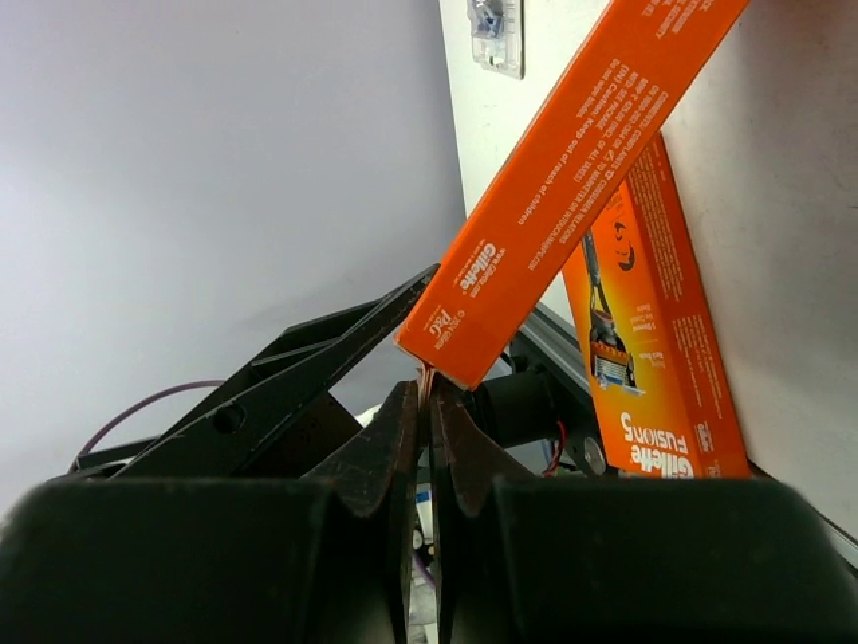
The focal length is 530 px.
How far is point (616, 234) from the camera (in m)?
0.27
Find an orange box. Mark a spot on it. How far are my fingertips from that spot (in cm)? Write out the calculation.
Where the fingertips would meet: at (416, 386), depth ≈ 14.9 cm
Orange box: at (648, 47), depth ≈ 11.7 cm
Ahead = object depth - fingertip depth = 11.7 - 14.9 = -3.2 cm
Right of the fingertips ≈ 5.3 cm
Down from the fingertips ≈ -8.0 cm
Distance = √(ahead² + right² + down²) = √((-3.2)² + 5.3² + (-8.0)²) = 10.1 cm
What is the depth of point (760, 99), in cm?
19.3
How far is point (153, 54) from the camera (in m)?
0.57
